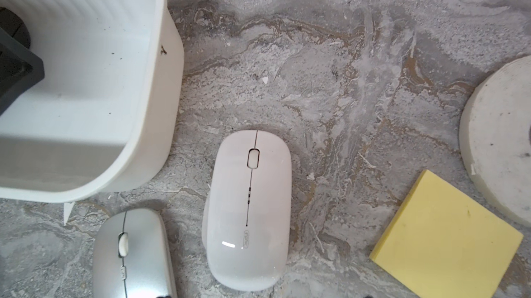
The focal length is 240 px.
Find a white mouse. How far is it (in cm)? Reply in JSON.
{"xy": [245, 231], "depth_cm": 16.1}
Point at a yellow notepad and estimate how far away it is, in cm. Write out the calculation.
Pixel: (446, 247)
Endpoints: (417, 294), (478, 203)
Span in the image = √((478 - 417)² + (294 - 203)²) = 110 px
Real span ≈ 7.6 cm
Distance = focal length · real span / span in the image = 240 · 7.6 / 110 = 16.6 cm
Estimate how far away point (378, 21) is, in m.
0.21
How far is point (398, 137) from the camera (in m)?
0.19
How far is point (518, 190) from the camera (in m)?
0.17
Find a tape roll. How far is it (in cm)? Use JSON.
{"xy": [515, 192], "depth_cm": 17.1}
